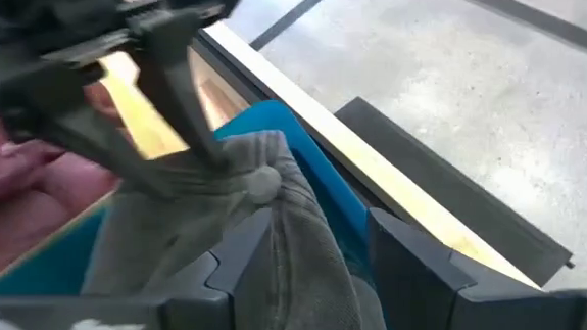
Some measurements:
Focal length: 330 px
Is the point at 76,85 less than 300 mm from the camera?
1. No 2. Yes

2

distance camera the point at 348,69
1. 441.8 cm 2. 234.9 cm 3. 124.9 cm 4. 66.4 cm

3

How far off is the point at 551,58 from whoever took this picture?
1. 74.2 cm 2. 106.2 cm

2

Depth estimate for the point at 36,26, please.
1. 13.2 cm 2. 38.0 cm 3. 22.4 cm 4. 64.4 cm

1

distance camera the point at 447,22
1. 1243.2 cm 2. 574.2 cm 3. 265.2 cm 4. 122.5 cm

4

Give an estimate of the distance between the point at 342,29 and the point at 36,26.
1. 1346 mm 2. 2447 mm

1

